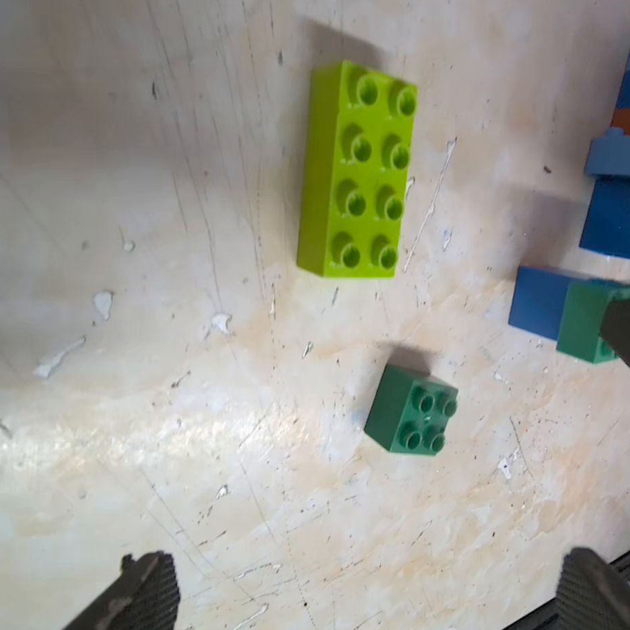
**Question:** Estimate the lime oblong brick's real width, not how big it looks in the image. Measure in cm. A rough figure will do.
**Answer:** 4 centimetres

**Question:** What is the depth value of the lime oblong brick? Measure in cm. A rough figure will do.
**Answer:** 15 centimetres

